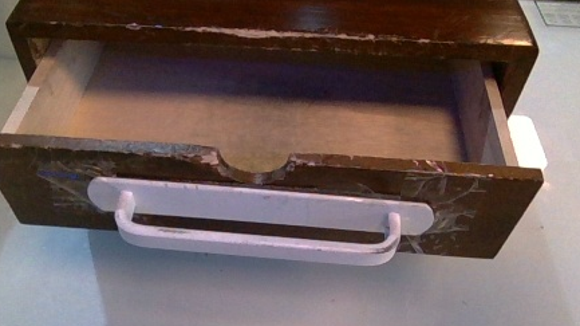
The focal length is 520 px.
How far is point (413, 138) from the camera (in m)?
0.409
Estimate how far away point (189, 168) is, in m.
0.303
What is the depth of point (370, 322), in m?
0.481
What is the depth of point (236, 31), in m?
0.349
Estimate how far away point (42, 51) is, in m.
0.377
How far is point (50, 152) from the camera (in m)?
0.308
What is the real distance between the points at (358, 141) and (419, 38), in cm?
8.8
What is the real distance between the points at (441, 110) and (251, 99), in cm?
15.7
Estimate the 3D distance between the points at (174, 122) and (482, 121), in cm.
22.9
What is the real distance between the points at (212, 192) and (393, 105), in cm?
18.1
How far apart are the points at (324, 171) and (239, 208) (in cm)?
5.6
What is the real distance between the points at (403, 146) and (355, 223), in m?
0.108
